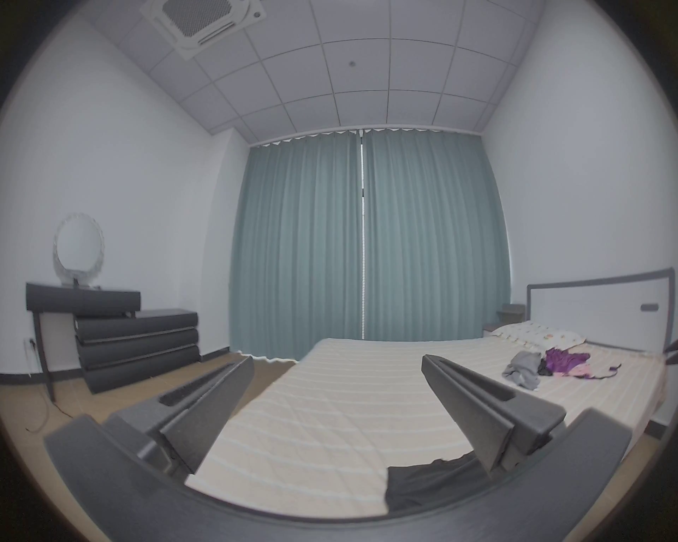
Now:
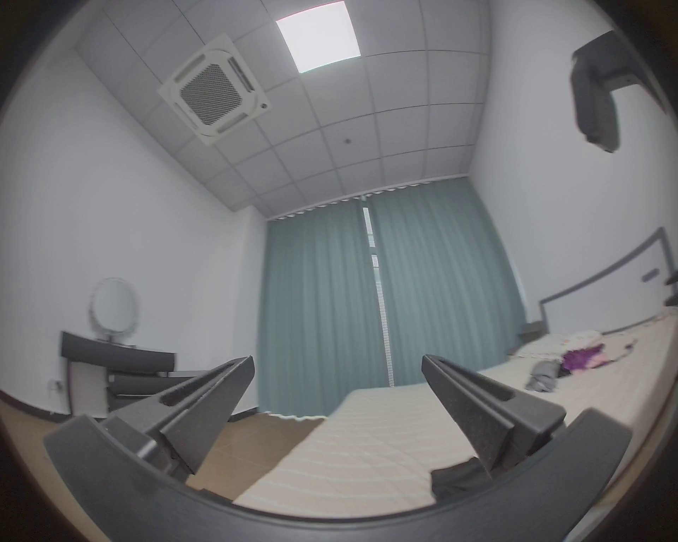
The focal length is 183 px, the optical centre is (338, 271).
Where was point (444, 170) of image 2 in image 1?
[457, 121]
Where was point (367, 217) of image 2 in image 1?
[362, 156]
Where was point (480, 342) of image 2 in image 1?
[458, 309]
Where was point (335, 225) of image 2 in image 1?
[325, 159]
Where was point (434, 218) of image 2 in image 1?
[437, 170]
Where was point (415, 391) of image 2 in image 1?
[387, 349]
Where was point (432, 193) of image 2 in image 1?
[439, 143]
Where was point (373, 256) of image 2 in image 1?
[362, 199]
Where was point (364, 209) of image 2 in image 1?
[361, 145]
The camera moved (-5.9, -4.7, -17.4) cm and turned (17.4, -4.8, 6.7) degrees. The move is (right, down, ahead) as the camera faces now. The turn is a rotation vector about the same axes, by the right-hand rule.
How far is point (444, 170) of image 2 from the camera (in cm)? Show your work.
Match in image 1: (457, 121)
Lens distortion: too large to triangulate
Depth: about 223.2 cm
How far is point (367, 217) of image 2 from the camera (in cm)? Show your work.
Match in image 1: (362, 156)
Lens distortion: too large to triangulate
Depth: about 246.0 cm
